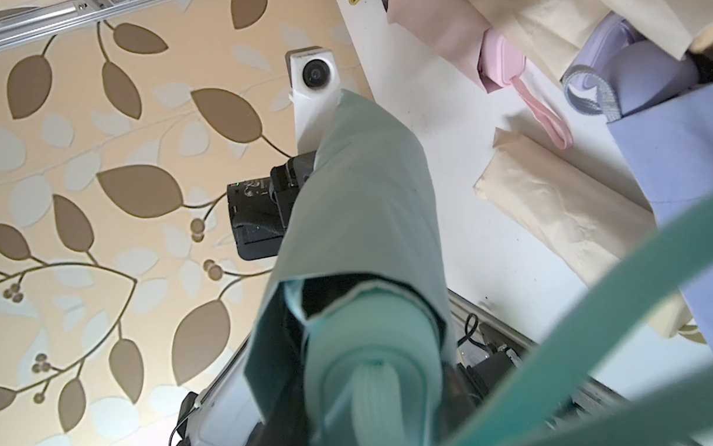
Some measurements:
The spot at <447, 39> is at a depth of 31.0cm.
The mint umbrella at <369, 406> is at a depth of 7.6cm.
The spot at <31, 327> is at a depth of 79.3cm.
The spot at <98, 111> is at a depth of 76.9cm.
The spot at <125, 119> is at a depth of 77.7cm.
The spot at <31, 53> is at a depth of 74.1cm.
